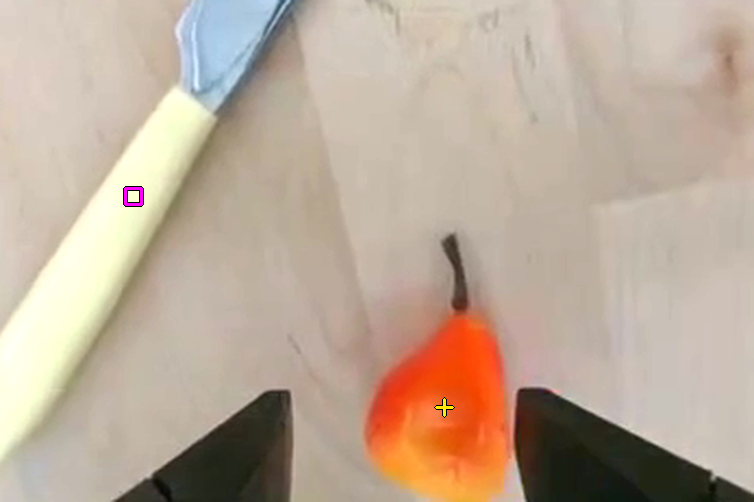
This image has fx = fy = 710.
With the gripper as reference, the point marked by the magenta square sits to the left.
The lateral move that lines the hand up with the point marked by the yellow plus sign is 1cm to the right.
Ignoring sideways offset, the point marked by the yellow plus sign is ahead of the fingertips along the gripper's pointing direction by 2cm.
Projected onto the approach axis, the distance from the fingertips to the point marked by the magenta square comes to 4cm.
